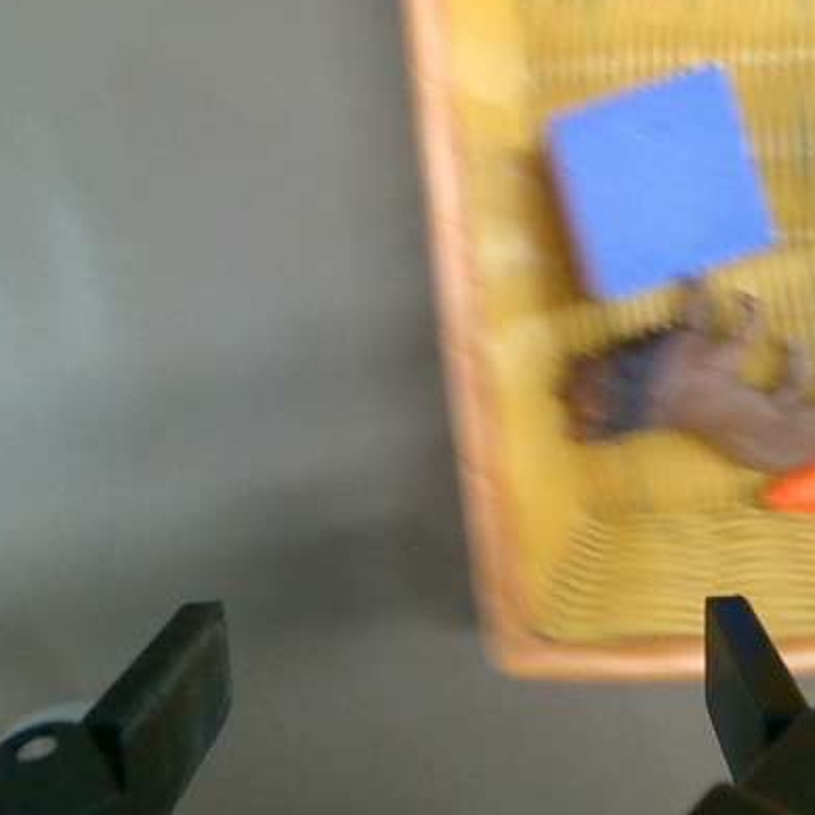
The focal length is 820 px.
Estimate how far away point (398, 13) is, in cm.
32.3
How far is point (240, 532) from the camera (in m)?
0.338
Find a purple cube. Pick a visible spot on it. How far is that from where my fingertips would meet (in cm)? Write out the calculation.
Where the fingertips would meet: pixel (470, 610), depth ~ 16.4 cm
Purple cube: pixel (656, 179), depth ~ 25.8 cm
Ahead = object depth - fingertip depth = 25.8 - 16.4 = 9.4 cm
Right of the fingertips ~ 5.3 cm
Down from the fingertips ~ -10.3 cm
Distance = sqrt(ahead**2 + right**2 + down**2) = sqrt(9.4**2 + 5.3**2 + (-10.3)**2) = 14.9 cm
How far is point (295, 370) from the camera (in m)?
0.332
